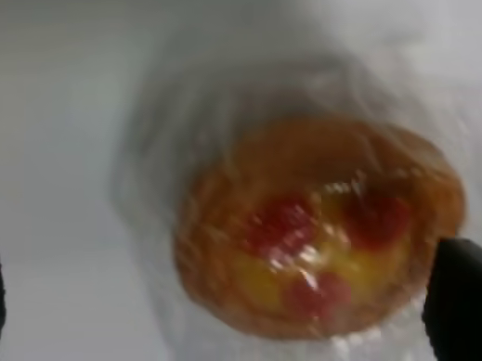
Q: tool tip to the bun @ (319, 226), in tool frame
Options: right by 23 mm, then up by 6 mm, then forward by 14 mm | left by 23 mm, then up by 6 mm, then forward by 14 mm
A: right by 23 mm, then up by 6 mm, then forward by 14 mm
